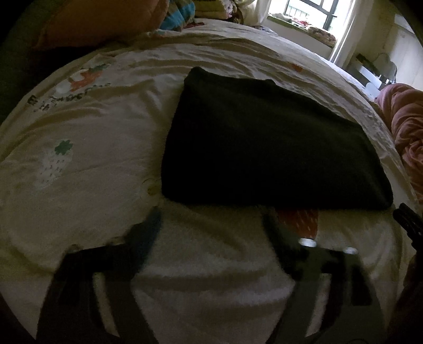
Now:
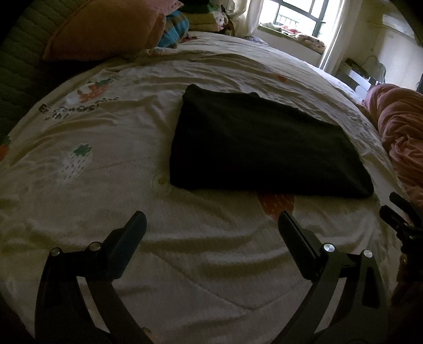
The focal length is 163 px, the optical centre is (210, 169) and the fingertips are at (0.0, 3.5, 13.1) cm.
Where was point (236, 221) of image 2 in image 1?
[248, 248]
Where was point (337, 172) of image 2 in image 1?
[361, 179]
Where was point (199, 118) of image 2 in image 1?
[204, 106]
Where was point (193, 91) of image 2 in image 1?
[196, 74]
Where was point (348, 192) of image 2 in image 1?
[370, 203]
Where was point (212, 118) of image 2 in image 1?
[219, 107]
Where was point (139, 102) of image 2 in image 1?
[132, 87]
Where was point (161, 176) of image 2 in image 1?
[152, 183]
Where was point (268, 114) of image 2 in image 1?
[284, 105]
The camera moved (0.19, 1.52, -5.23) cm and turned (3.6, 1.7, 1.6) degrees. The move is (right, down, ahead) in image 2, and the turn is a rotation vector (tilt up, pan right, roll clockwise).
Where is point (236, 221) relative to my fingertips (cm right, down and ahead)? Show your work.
In image 1: (248, 248)
Lens distortion: too large to triangulate
Depth by eye: about 16.9 cm
Right of the camera: about 2.7 cm
Down from the camera: about 5.7 cm
From the fingertips = (right, down, depth) - fingertips = (2.7, 5.7, 16.9) - (0.0, 3.5, 13.1) = (2.7, 2.2, 3.8) cm
If I closed now, would that point be between the fingertips? no
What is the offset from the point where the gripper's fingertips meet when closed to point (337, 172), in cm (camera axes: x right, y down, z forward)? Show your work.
In image 1: (361, 179)
Lens distortion: too large to triangulate
Depth by eye: about 22.4 cm
Right of the camera: about 22.3 cm
Down from the camera: about 0.6 cm
From the fingertips = (right, down, depth) - fingertips = (22.3, 0.6, 22.4) - (0.0, 3.5, 13.1) = (22.3, -2.9, 9.3) cm
If I closed now, would that point be between the fingertips? no
